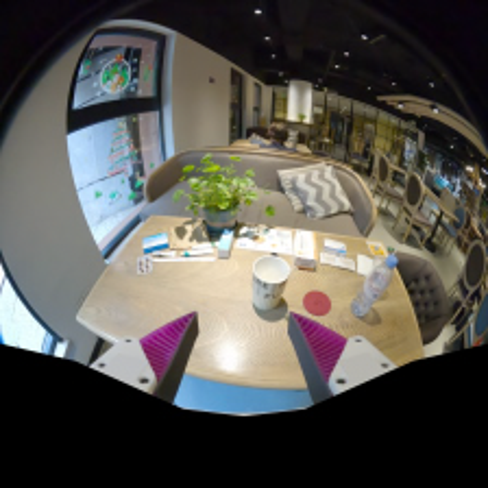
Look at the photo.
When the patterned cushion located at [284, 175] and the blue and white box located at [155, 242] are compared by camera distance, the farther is the patterned cushion.
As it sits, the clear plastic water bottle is 20.3 centimetres tall.
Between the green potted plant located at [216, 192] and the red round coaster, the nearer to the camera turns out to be the red round coaster.
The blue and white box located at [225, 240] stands 4.2 centimetres high.
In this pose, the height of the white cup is 13.2 centimetres.
